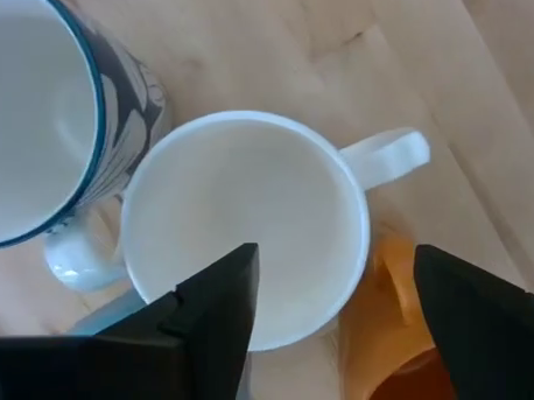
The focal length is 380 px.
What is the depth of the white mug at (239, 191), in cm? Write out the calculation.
True size ≈ 8.1 cm
Edge pixels: (158, 144), (364, 263)
Size in pixels = √((364 - 158)² + (263 - 144)²) = 238 px
Depth = focal length · true size / size in pixels = 380 · 8.1 / 238 = 12.9 cm
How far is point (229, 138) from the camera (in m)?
0.130
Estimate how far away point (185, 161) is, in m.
0.130
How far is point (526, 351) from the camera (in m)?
0.061
